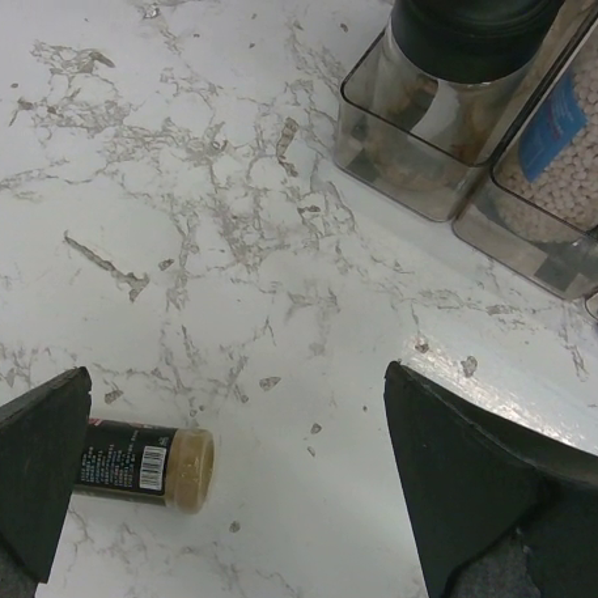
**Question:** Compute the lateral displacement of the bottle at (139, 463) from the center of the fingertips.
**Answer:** Left: 0.045 meters.

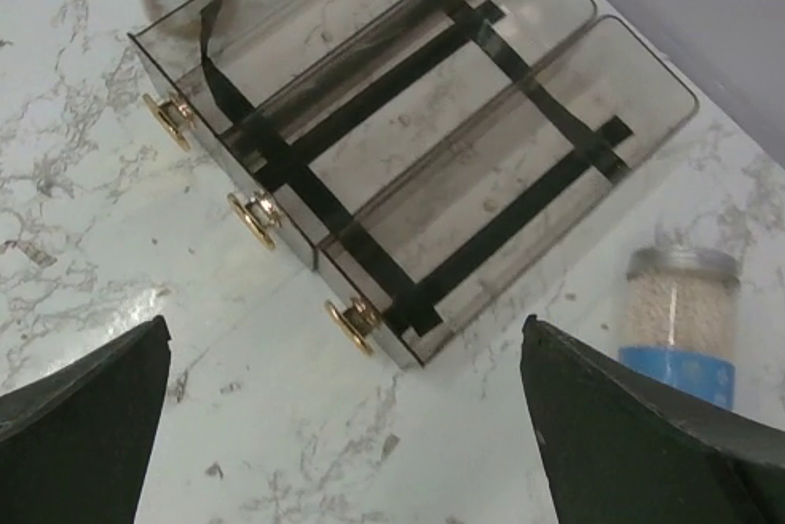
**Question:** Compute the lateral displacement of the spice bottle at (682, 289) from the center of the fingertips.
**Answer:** Right: 0.183 meters.

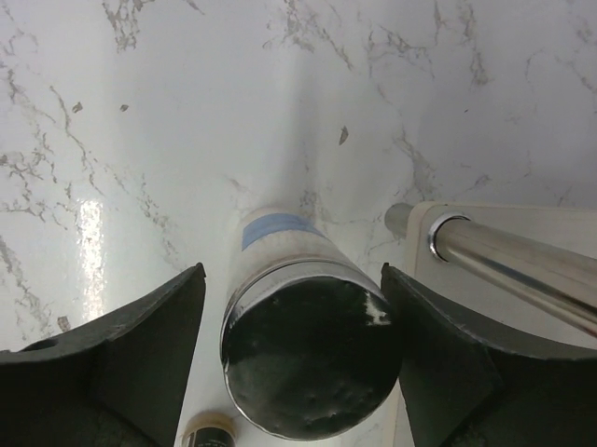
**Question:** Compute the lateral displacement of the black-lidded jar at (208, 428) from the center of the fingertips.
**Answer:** Left: 0.061 meters.

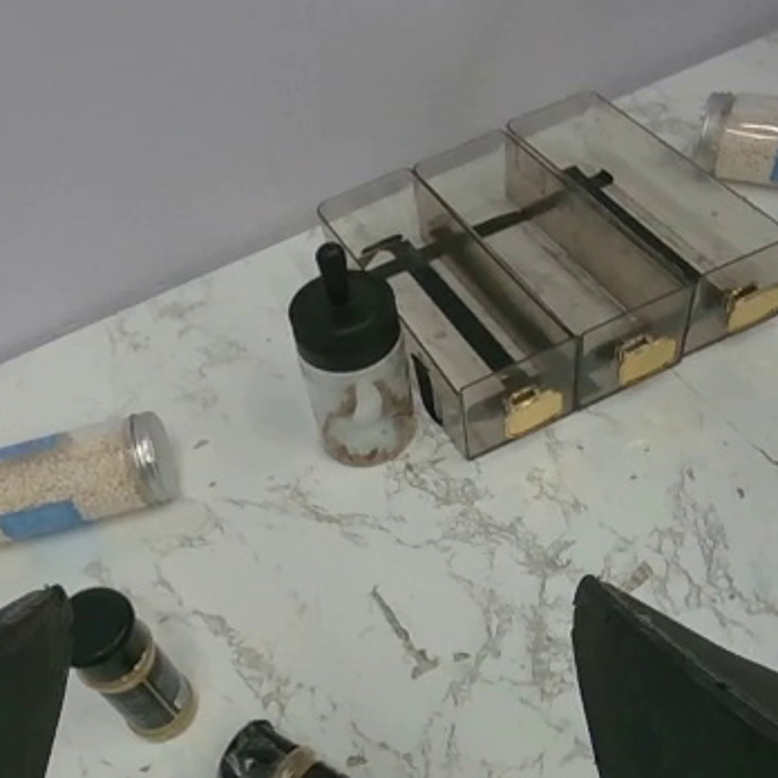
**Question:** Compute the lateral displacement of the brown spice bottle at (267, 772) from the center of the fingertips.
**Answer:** Left: 0.027 meters.

